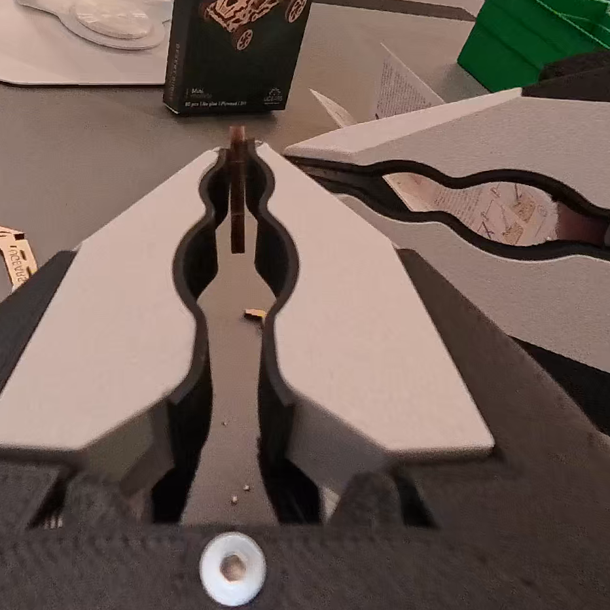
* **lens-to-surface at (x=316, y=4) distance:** 58.1 centimetres
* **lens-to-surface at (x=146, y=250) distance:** 9.2 centimetres
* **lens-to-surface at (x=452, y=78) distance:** 57.9 centimetres
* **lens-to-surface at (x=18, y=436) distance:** 6.5 centimetres
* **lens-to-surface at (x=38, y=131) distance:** 28.0 centimetres
